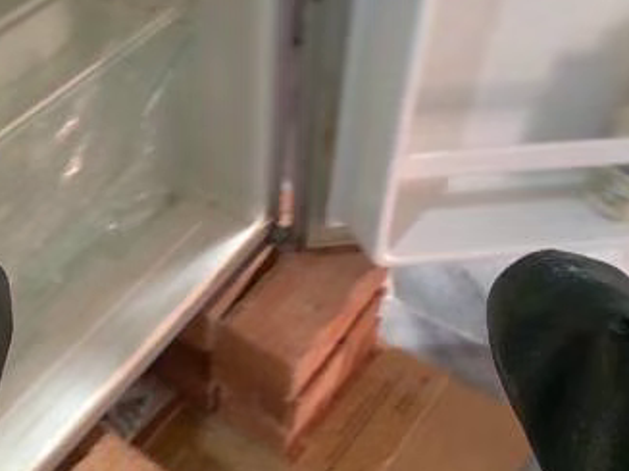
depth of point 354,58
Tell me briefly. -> The distance between the lens and point 354,58 is 63.3 centimetres.
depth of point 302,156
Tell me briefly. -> The distance between the lens and point 302,156 is 70.6 centimetres.
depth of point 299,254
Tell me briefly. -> The distance between the lens and point 299,254 is 84.7 centimetres.
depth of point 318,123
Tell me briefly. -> The distance between the lens and point 318,123 is 68.3 centimetres.
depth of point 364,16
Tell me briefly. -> The distance between the lens and point 364,16 is 60.4 centimetres.
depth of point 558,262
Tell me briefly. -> The distance between the lens and point 558,262 is 9.9 centimetres.
